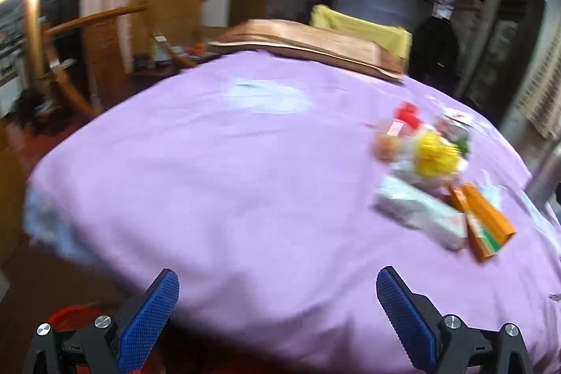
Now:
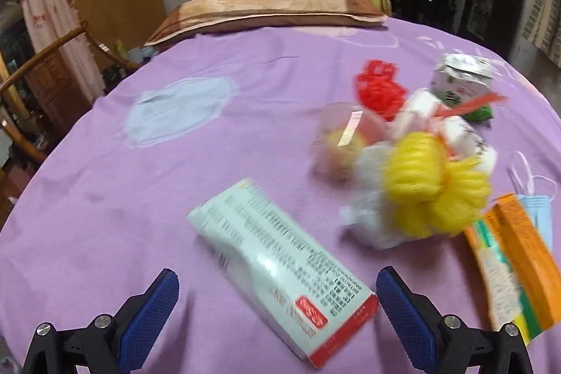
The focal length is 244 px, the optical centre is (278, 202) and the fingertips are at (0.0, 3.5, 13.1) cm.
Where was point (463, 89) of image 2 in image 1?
[452, 130]
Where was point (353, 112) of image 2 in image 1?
[394, 122]
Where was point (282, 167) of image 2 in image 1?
[354, 146]
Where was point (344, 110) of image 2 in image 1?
[393, 123]
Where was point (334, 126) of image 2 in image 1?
[387, 129]
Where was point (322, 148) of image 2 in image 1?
[377, 139]
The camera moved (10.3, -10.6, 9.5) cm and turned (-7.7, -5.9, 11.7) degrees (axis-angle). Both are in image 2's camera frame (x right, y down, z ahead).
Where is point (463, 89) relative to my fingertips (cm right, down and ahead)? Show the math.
Match in image 1: (452, 130)
Lens distortion: too large to triangulate
Depth by eye ≈ 17.5 cm
Right of the camera ≈ 18.9 cm
Down from the camera ≈ -11.5 cm
Offset = (right, down, depth) − fingertips = (18.9, -11.5, 17.5) − (0.0, 3.5, 13.1) = (18.9, -15.0, 4.4) cm
If I closed now, would that point be between the fingertips? no
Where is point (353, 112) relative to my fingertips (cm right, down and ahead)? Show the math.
Match in image 1: (394, 122)
Lens distortion: too large to triangulate
Depth by eye ≈ 14.6 cm
Right of the camera ≈ 4.9 cm
Down from the camera ≈ -5.8 cm
Offset = (right, down, depth) − fingertips = (4.9, -5.8, 14.6) − (0.0, 3.5, 13.1) = (4.9, -9.3, 1.5) cm
If I closed now, would that point be between the fingertips? no
